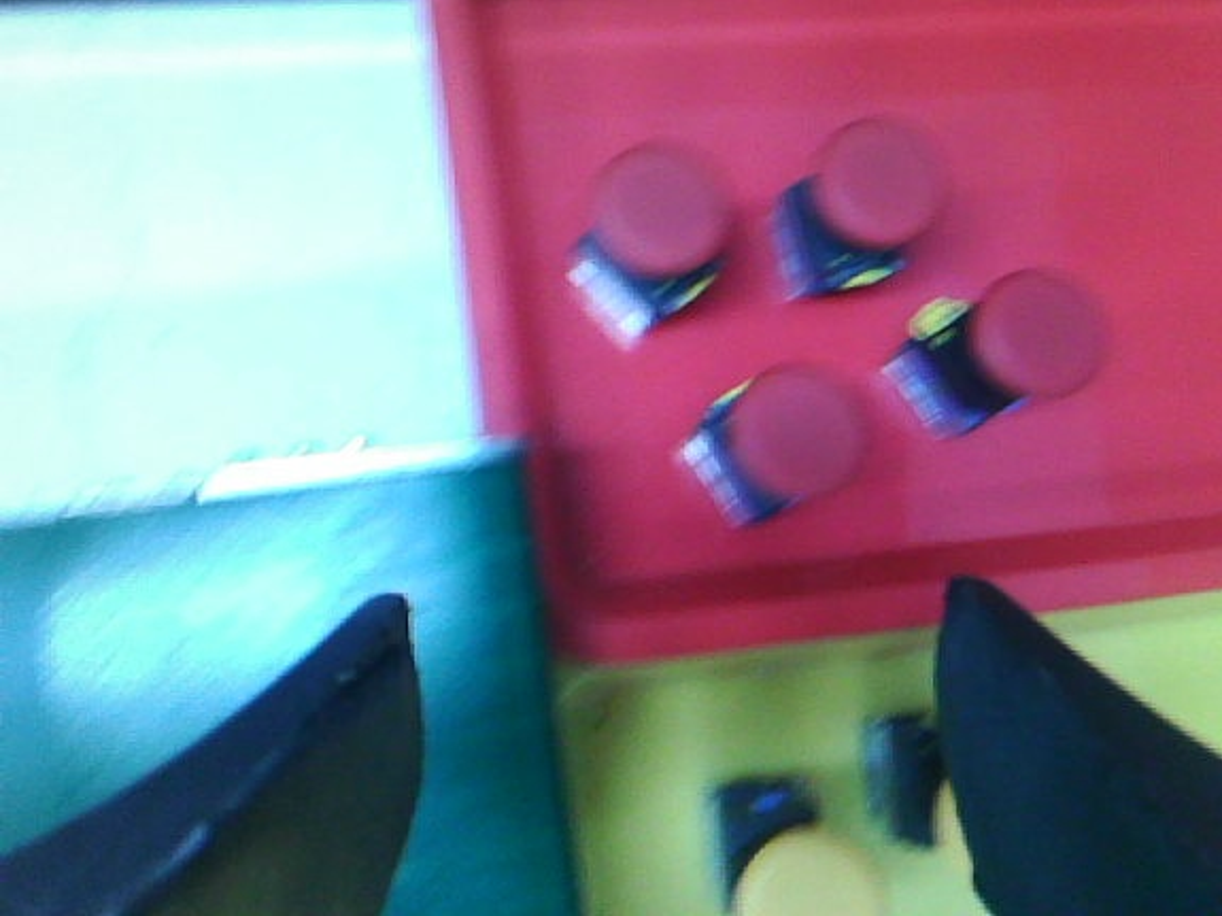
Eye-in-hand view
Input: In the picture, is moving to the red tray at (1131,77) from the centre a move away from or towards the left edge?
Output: away from
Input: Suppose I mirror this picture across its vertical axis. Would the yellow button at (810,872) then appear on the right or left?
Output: left
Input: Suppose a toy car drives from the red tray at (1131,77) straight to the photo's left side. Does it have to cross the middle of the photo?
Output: yes
